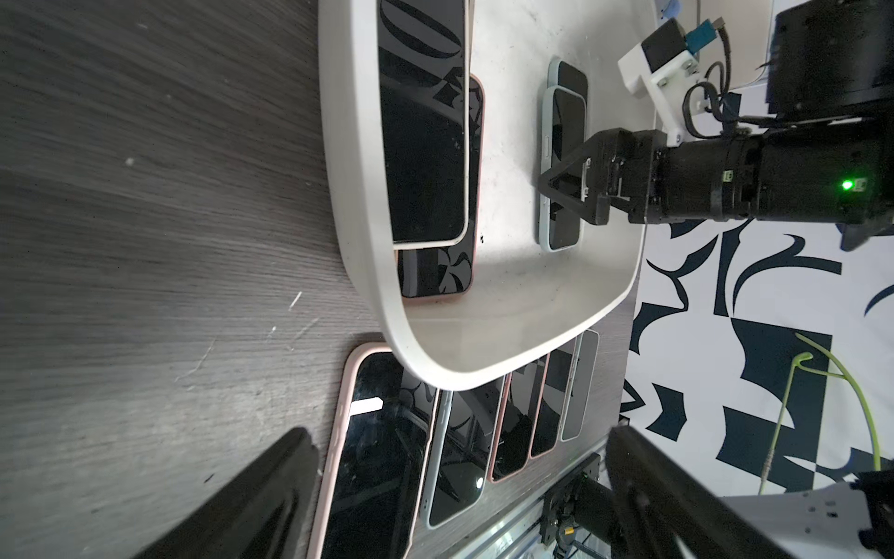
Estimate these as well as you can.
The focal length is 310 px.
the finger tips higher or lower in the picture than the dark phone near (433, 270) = lower
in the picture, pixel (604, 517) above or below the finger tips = below
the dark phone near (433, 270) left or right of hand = left
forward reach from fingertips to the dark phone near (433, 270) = 0.131 m
